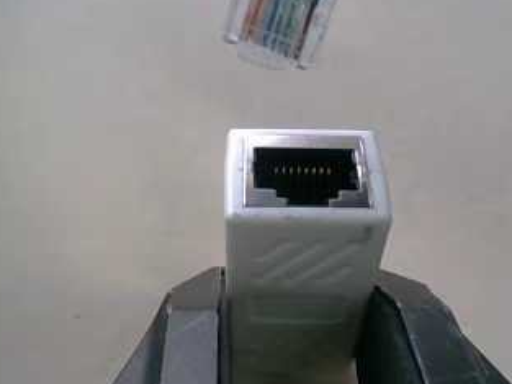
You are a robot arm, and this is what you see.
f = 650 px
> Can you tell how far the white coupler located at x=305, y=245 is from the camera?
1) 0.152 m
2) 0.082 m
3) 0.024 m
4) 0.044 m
2) 0.082 m
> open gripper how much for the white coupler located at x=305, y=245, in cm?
2.0 cm.
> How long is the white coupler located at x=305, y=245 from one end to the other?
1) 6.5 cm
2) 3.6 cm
2) 3.6 cm
